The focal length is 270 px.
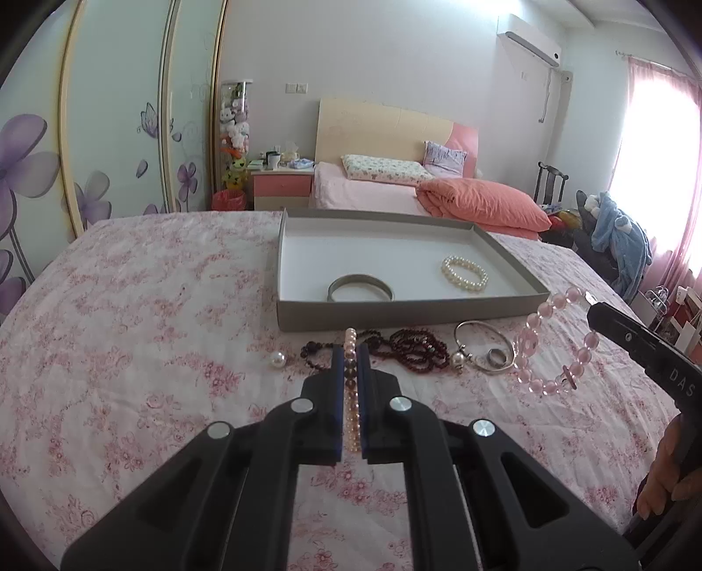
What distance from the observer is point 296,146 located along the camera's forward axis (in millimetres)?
2008

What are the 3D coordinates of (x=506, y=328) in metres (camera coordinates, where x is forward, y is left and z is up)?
(0.266, -0.177, -0.048)

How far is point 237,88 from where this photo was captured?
4.892 feet

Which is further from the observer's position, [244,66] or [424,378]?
[244,66]

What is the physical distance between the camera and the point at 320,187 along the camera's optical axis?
163.1cm

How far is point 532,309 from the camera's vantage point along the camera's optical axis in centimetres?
28.4

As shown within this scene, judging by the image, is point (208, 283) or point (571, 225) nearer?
point (208, 283)

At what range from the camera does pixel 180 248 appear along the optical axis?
319 mm

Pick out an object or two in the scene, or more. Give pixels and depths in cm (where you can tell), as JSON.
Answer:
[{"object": "metal bangle", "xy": [361, 288]}, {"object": "tray", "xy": [395, 314], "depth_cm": 23.7}, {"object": "small pink pearl bracelet", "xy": [350, 347]}, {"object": "loose pearl", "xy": [277, 360], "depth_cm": 19.6}, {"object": "white pearl bracelet", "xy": [465, 273]}, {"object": "bedspread", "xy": [132, 352], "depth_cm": 17.6}]

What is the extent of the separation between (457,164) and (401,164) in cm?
58.0

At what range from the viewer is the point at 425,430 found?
61 millimetres

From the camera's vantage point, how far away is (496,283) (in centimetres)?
34.2

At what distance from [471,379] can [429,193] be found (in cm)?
152.0

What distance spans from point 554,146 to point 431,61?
69.54 inches

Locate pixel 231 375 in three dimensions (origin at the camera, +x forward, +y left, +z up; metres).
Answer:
(0.183, 0.090, -0.068)

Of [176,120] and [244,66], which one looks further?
[244,66]

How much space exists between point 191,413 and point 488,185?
1580 mm

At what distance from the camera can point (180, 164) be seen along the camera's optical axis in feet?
4.361
